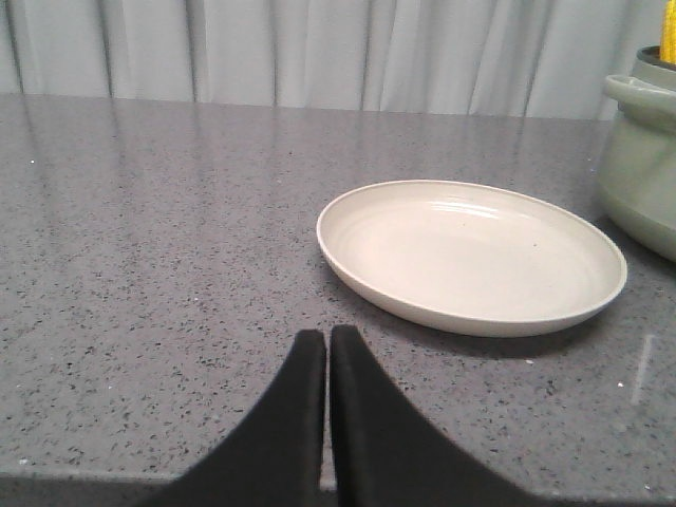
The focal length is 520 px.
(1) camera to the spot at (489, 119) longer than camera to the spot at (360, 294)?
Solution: yes
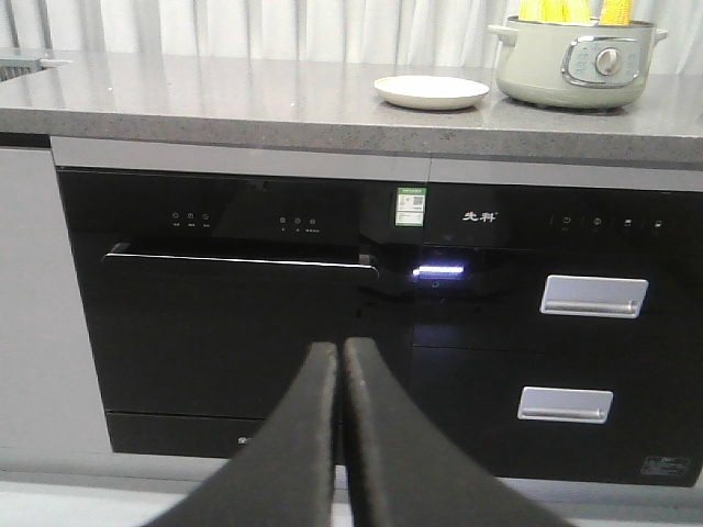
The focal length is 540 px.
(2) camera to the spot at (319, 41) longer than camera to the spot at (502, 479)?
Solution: yes
